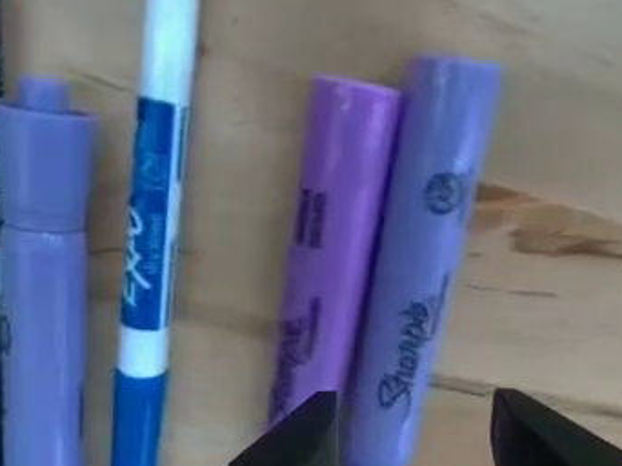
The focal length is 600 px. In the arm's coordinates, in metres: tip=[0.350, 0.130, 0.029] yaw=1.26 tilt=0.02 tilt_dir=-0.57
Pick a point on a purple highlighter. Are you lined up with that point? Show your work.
Purple highlighter: at (406, 283)
Spot straight below the gripper: (408, 367)
Offset right in the image ~ -0.001 m
Offset up in the image ~ 0.019 m
Image right, in the arm's axes = (cos(yaw), sin(yaw)) = (cos(1.26), sin(1.26)) = (0.306, 0.952)
Image up, in the arm's axes = (-sin(yaw), cos(yaw)) = (-0.952, 0.306)
Move = offset right * image right + offset up * image up = -0.001 * (0.306, 0.952) + 0.019 * (-0.952, 0.306) = (-0.018, 0.005) m
New position = tip + move = (0.350, 0.130) + (-0.018, 0.005) = (0.332, 0.135) m
Distance to move = sqrt((-0.018)**2 + 0.005**2) = 0.019 m
Lined up (within 0.02 m)? 0.019 < 0.02, so yes
